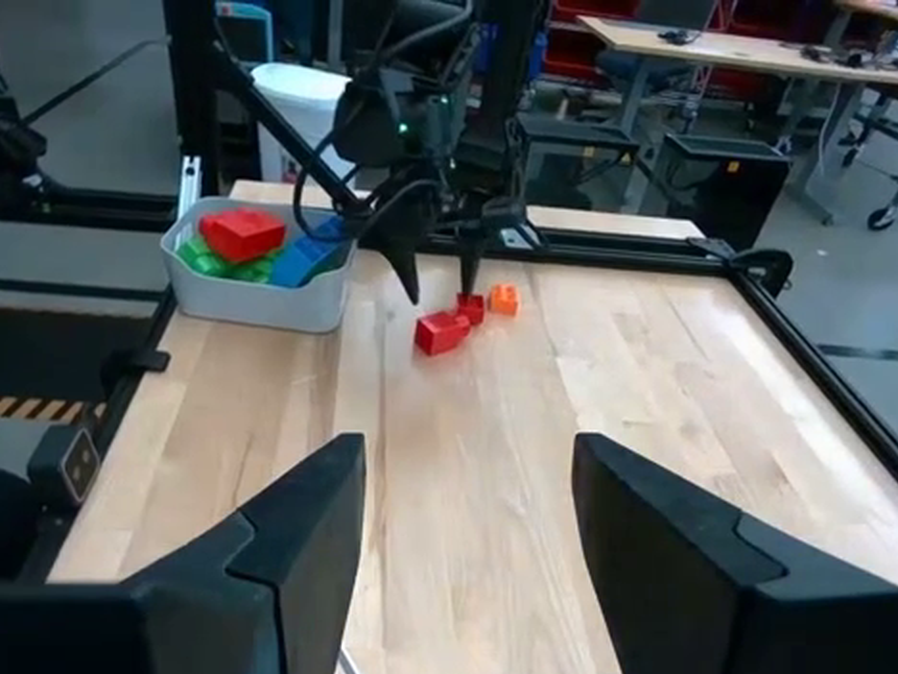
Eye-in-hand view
The physical width of the red block at (242, 231) comes out to 86 mm.
